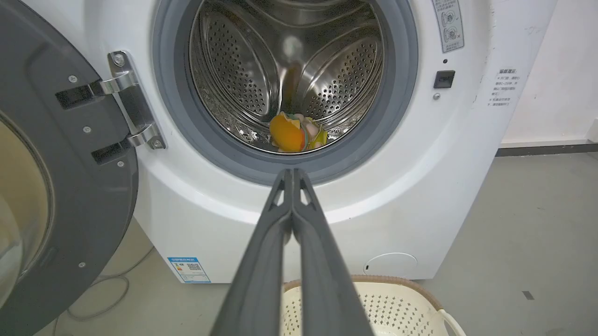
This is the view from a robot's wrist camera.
Input: Using depth, how far is the spot at pixel x=51, y=224 from the spot at pixel x=537, y=293? Give it in inches. Tell me briefly.
Output: Approximately 36.2 inches.
Input: Which sits in front relative to the camera, the spot at pixel x=117, y=193 or the spot at pixel x=487, y=62? Answer in a sentence.
Output: Pretty sure it's the spot at pixel x=487, y=62.
Input: Which is closest to the camera between the spot at pixel x=537, y=293 and the spot at pixel x=51, y=224? Answer in a sentence.
Output: The closer one is the spot at pixel x=51, y=224.
Input: Is the spot at pixel x=221, y=109 nearer the camera than the spot at pixel x=461, y=62, or is it the reverse? Answer in a sentence.
Output: The closer one is the spot at pixel x=461, y=62.
Input: Can you tell how far the spot at pixel x=91, y=255 is from the camera? Give it in inches. Tell me briefly.
Output: Close to 12.4 inches.
Input: How far apart, point to point, are the spot at pixel x=91, y=255 and the spot at pixel x=221, y=109? Give it in inches. Tell me briefly.
Output: ~12.6 inches
